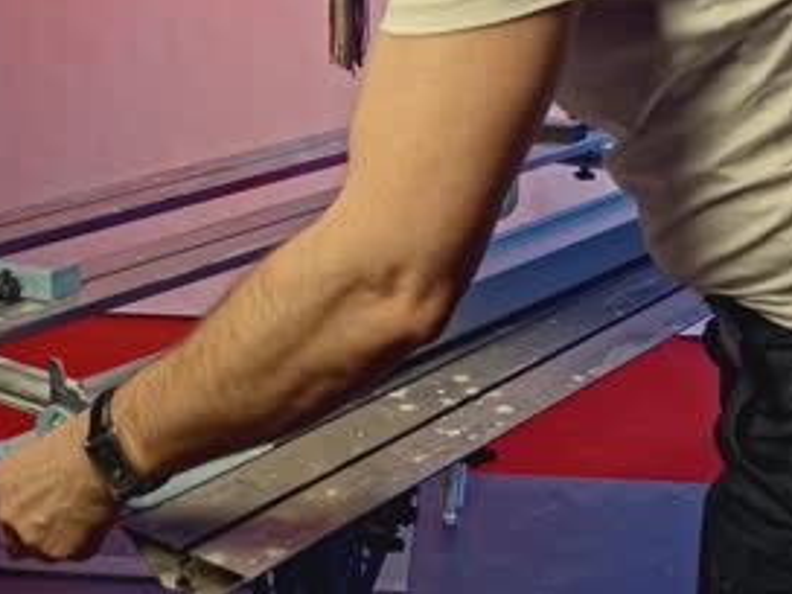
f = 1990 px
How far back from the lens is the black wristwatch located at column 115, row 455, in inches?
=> It's about 63 inches away.
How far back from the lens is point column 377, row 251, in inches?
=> It's about 57 inches away.
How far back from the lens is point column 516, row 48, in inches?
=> It's about 54 inches away.
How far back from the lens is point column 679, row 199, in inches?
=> It's about 64 inches away.
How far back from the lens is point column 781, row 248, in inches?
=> It's about 63 inches away.
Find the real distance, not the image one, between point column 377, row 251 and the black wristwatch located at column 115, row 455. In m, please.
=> Roughly 0.30 metres in a straight line.
